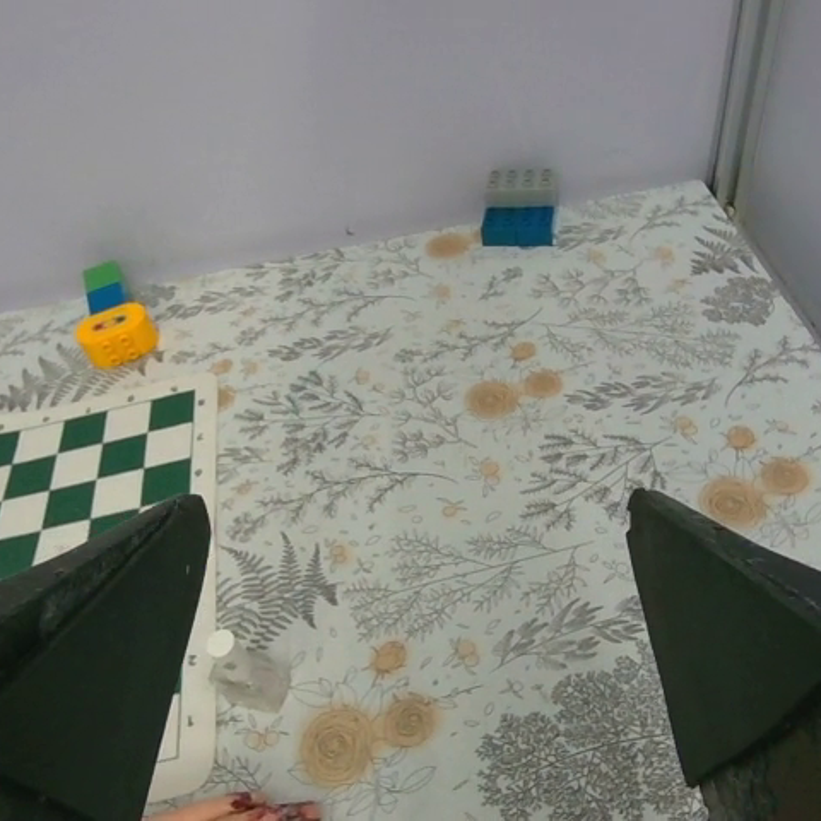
[INFO] TCP approach offset of the floral cloth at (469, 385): 30 cm
[INFO] fingertip distance (the bottle): 29 cm
[INFO] the white cap forward offset from the fingertips along the gripper's pointing direction: 7 cm
[INFO] the white cap sideways distance from gripper: left by 10 cm
